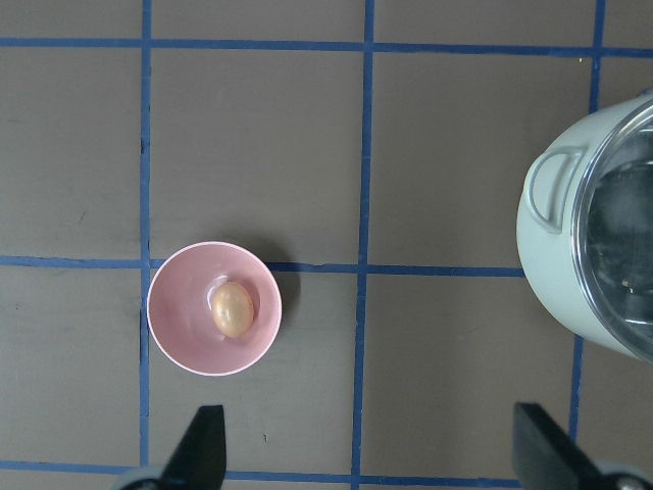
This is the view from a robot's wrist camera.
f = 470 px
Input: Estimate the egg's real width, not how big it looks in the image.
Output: Close to 4.5 cm.
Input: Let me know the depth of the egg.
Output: Roughly 50.4 cm.
